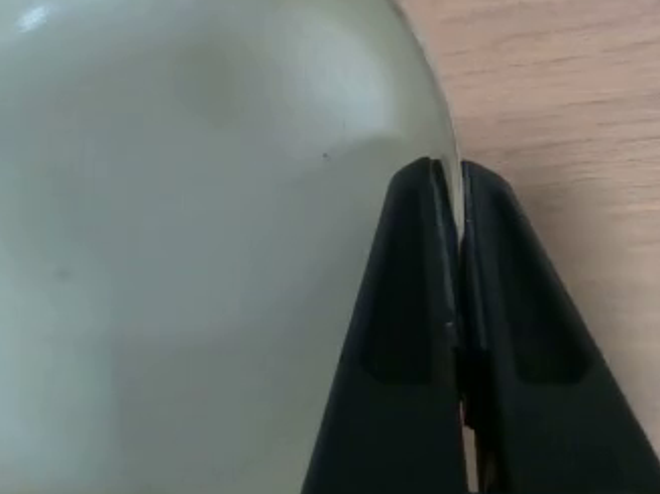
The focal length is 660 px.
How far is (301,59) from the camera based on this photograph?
148 millimetres

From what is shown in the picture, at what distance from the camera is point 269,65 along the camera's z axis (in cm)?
15.0

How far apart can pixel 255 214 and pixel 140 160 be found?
3.1 centimetres

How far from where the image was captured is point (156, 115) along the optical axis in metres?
0.159

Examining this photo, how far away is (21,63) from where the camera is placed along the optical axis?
6.29 inches

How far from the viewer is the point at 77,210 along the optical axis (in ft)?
0.539

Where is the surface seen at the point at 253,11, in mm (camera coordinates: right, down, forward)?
(-17, -53, 148)

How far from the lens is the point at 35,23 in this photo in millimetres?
157

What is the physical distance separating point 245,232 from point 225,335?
0.94 inches

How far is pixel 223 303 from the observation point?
0.515 ft

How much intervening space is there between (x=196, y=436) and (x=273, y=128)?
7.1cm

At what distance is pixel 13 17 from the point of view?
0.157 metres

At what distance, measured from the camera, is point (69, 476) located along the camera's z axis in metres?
0.159

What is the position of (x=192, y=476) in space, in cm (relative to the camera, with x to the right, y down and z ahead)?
(-2.9, 5.0, 15.4)

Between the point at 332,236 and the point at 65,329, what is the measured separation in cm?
6.6

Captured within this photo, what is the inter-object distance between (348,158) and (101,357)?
0.073 metres

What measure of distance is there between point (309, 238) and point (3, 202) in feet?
0.244

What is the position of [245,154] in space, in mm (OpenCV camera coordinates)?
(-19, -22, 155)
